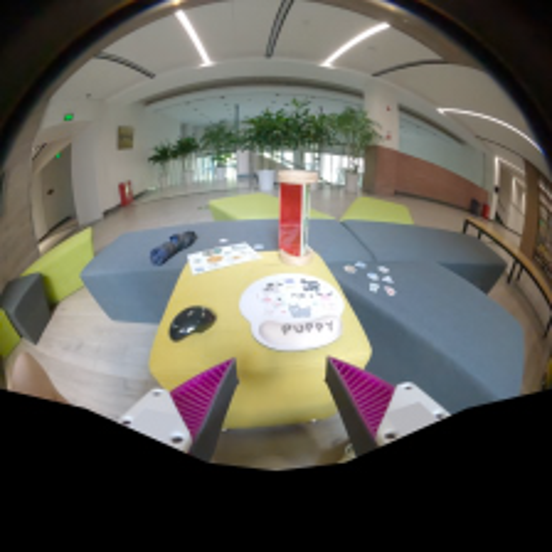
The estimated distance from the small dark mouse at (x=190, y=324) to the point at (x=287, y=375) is 20 cm.
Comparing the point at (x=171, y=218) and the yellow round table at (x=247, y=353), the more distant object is the point at (x=171, y=218).
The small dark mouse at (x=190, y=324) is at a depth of 38 cm.
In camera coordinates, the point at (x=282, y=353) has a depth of 35 cm.
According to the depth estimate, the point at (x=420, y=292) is 56 cm from the camera.
